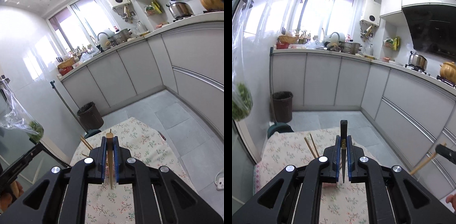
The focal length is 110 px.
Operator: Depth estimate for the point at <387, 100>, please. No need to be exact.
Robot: 1.04 m
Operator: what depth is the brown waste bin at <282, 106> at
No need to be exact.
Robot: 0.94 m
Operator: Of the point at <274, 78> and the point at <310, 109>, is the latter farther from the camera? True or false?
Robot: true
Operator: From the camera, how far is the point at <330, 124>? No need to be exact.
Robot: 1.21 m
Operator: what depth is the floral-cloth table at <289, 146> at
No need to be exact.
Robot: 0.50 m
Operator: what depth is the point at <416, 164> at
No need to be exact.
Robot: 0.65 m
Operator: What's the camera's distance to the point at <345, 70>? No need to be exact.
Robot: 1.23 m
